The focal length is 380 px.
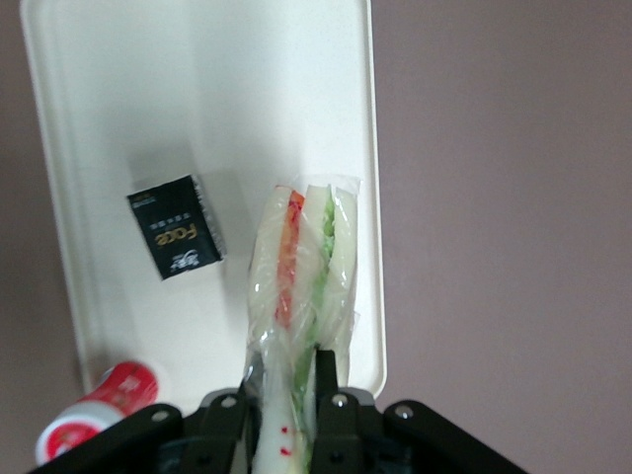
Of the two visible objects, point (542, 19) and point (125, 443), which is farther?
point (542, 19)

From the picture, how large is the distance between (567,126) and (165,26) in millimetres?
355

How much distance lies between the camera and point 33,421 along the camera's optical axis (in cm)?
34.3

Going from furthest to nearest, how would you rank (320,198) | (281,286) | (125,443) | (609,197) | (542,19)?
1. (609,197)
2. (542,19)
3. (320,198)
4. (281,286)
5. (125,443)

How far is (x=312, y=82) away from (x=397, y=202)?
12.6 cm

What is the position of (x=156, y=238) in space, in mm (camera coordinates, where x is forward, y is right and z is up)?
(298, -129, -1)

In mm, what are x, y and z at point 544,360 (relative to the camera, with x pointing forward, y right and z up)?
(369, 219, -121)

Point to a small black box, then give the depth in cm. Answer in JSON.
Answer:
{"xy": [175, 240], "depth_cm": 29.9}

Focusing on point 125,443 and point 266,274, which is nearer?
point 125,443

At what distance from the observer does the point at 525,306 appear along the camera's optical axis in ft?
1.178

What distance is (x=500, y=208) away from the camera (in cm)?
34.4

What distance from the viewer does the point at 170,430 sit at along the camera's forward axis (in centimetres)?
10.1

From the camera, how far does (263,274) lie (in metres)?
0.153

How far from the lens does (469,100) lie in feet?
1.078

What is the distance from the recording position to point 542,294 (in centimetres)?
35.9

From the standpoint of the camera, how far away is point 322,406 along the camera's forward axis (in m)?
0.107

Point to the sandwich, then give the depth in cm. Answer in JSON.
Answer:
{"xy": [295, 296], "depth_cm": 14.9}

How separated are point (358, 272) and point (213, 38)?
230 millimetres

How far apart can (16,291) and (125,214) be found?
118mm
